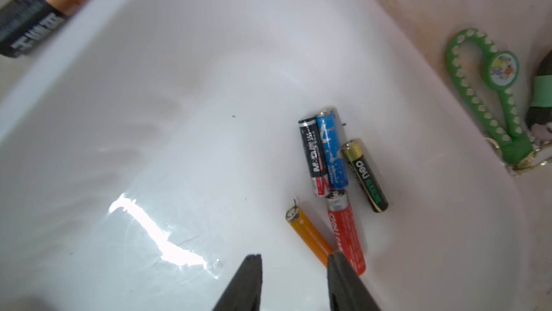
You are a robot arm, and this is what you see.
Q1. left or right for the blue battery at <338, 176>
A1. Right.

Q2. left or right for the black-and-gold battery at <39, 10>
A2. Left.

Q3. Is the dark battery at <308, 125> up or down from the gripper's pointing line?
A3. The gripper should go up.

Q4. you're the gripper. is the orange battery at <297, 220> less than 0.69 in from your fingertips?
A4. no

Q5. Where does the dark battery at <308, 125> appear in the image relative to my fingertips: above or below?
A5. The dark battery at <308, 125> appears above the fingertips in the image.

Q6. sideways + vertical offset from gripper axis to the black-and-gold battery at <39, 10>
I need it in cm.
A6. Go 12 cm left and 10 cm up.

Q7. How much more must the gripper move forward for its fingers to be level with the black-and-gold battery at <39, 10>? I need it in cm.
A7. The black-and-gold battery at <39, 10>: 5 cm.

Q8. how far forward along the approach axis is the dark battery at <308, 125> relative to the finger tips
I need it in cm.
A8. Around 5 cm forward.

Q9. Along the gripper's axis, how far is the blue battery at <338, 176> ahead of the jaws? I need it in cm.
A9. The blue battery at <338, 176>: 4 cm.

